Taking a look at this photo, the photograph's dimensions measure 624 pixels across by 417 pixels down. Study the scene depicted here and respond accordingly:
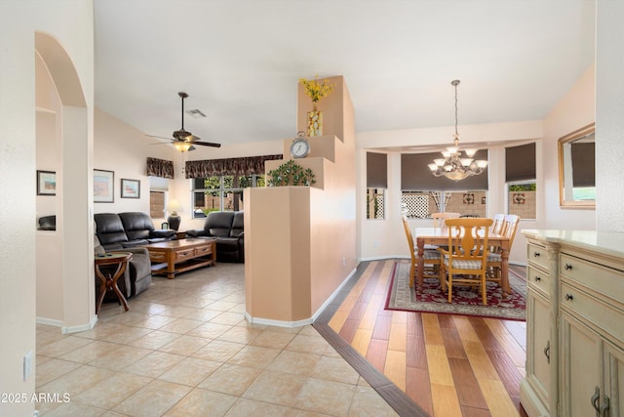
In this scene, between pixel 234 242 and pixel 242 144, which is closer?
pixel 234 242

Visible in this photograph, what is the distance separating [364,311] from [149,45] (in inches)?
171

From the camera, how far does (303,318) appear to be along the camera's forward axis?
2934mm

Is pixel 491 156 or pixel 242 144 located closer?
pixel 491 156

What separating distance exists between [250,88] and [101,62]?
2.20 m

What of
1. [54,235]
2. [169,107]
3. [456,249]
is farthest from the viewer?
[169,107]

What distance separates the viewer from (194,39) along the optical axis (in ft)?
12.3

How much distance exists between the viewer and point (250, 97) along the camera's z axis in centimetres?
523

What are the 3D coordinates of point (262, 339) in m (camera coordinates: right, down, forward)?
(-0.43, 1.15, 2.62)

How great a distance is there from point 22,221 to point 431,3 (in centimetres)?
364

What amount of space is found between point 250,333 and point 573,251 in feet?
8.01

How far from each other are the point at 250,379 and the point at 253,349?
1.41 ft

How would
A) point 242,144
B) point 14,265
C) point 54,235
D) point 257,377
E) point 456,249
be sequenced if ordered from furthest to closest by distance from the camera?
1. point 242,144
2. point 456,249
3. point 54,235
4. point 257,377
5. point 14,265

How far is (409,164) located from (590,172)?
2993mm

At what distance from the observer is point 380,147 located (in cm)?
616

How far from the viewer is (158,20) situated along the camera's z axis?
3494 millimetres

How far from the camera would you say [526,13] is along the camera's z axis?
9.98 ft

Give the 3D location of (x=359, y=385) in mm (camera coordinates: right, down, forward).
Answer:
(307, 1147, 1944)

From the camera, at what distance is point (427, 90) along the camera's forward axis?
455 centimetres

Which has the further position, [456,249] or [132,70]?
[132,70]

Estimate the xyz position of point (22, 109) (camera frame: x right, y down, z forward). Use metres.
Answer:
(-1.43, -0.49, 1.48)

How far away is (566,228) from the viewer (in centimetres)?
450

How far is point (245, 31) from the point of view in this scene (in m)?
3.50
